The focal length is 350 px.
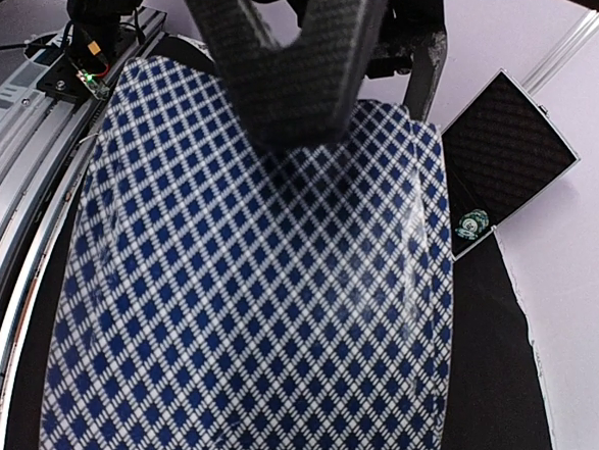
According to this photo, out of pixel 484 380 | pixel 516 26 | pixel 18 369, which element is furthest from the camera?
pixel 516 26

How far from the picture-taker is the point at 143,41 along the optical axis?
44.9cm

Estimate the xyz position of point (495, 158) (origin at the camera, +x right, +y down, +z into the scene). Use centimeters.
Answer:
(34.3, -11.7, 53.6)

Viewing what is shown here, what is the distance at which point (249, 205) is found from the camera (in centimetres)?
6.3

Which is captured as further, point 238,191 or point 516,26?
point 516,26

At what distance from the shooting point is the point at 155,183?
57 millimetres

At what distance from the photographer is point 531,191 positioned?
1.621ft

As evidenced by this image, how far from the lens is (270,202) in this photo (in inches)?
2.56

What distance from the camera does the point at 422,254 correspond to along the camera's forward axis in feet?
0.209

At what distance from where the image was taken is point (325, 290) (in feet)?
0.199

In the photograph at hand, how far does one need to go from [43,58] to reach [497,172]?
0.730 metres

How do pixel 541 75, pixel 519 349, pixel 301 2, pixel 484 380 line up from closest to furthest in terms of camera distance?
pixel 301 2
pixel 484 380
pixel 519 349
pixel 541 75

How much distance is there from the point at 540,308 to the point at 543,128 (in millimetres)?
322

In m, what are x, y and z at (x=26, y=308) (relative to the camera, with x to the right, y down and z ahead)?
(-0.226, 0.069, 0.219)

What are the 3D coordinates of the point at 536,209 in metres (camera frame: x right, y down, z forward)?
(0.471, -0.031, 0.582)

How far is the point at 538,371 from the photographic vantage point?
0.470 meters

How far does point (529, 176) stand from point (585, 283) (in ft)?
0.704

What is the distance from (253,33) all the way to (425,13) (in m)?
0.102

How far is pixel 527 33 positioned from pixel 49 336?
0.873 metres

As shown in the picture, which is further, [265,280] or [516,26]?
[516,26]

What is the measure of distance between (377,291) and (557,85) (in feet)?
2.664

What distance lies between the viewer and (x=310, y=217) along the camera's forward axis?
0.066m
